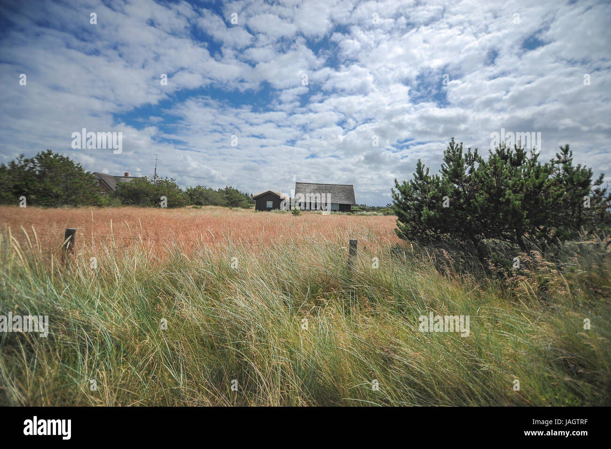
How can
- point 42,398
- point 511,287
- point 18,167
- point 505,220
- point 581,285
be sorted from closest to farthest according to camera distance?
point 42,398 < point 581,285 < point 511,287 < point 505,220 < point 18,167

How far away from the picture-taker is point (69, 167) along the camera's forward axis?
36.3 ft

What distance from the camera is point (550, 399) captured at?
1.72 metres

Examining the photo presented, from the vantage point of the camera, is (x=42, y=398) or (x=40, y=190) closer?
(x=42, y=398)

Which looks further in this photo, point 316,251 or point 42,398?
point 316,251

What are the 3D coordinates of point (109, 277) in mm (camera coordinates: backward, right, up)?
(-3633, -3082, -829)

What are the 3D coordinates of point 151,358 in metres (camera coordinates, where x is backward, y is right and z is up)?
(-2.31, -1.55, -1.34)

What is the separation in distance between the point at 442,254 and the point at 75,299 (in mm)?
6408

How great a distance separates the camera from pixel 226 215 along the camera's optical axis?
18.5 metres

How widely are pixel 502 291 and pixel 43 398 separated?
19.3ft

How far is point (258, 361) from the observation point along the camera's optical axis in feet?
7.48

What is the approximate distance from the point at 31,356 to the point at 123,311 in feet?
2.57

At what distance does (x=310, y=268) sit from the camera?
13.5 ft

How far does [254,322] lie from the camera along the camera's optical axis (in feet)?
8.52

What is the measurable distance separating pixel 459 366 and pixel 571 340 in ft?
3.38

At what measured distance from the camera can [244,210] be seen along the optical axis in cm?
3431

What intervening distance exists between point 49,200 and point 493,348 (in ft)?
41.9

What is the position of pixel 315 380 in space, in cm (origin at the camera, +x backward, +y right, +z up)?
(-213, 9, -144)

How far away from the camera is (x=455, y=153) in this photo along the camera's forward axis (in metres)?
5.94

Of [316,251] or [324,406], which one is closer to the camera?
[324,406]

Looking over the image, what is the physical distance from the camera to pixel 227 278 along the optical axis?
3682 mm

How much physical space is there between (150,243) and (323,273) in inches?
146

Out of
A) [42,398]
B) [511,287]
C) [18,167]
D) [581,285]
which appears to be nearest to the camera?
[42,398]
